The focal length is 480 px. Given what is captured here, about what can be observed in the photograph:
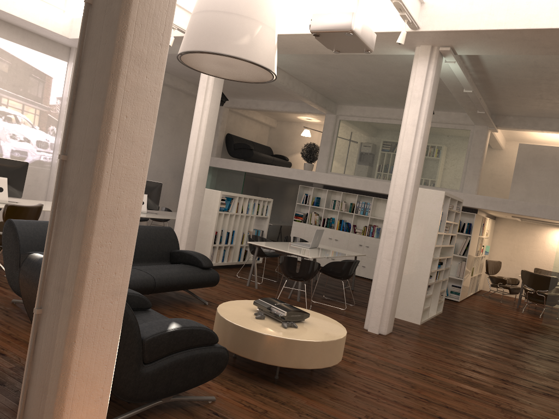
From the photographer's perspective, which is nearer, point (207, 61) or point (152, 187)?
point (207, 61)

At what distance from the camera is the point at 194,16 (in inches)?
246

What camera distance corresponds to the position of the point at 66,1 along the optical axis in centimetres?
1195

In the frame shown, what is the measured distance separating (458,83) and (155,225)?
436 inches

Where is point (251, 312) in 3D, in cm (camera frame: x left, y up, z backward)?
(35, -128, -600)

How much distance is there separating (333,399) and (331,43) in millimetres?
4124

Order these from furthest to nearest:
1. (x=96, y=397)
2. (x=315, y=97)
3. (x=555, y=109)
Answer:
(x=315, y=97) → (x=555, y=109) → (x=96, y=397)

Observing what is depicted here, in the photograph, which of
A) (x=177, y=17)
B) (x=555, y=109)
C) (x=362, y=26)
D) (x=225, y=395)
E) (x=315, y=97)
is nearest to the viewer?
(x=225, y=395)

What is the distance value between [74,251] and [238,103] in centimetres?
1586

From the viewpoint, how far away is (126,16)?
2784 millimetres

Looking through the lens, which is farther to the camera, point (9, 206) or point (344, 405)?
point (9, 206)

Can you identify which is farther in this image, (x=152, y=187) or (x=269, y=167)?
(x=269, y=167)

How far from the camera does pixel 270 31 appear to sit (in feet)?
20.7

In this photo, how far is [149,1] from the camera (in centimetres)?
289

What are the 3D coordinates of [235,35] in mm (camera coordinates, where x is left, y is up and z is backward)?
(553, 2166, -6012)

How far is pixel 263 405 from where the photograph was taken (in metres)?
4.77

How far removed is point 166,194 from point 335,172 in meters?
6.00

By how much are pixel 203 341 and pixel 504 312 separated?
11187 mm

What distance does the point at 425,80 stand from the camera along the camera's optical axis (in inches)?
322

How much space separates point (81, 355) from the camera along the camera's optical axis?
2.90 meters

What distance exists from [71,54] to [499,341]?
494 inches

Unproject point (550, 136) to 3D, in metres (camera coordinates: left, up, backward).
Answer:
(-8.45, 2.27, -15.10)

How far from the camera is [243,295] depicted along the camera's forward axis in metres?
9.48
